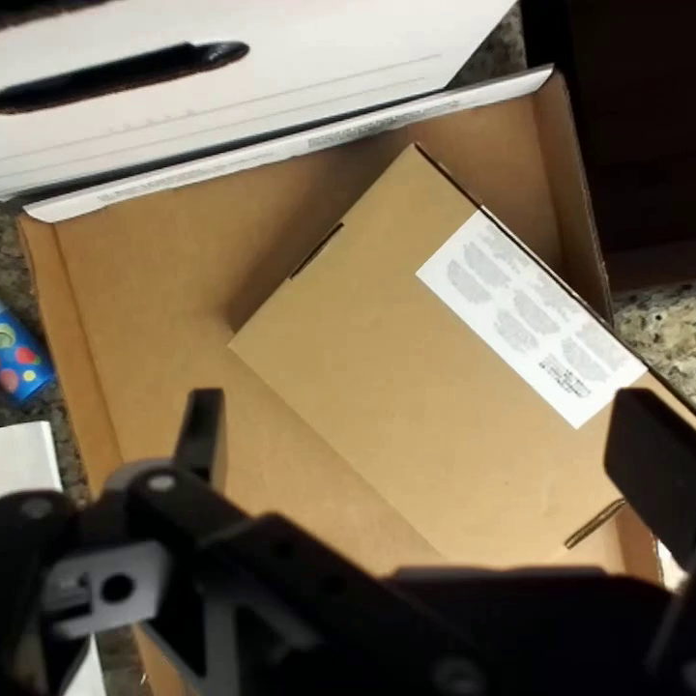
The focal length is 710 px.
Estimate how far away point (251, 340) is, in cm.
43.2
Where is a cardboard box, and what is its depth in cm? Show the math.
Pixel: (424, 344)
Endpoints: (320, 242), (605, 518)
Size in the image = √((605 − 320)² + (518 − 242)²) = 397 px
Real size ≈ 22.7 cm
Distance = focal length × real size ÷ size in the image = 710 × 22.7 ÷ 397 = 40.6 cm
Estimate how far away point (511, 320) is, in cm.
39.8
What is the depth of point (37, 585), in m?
0.093
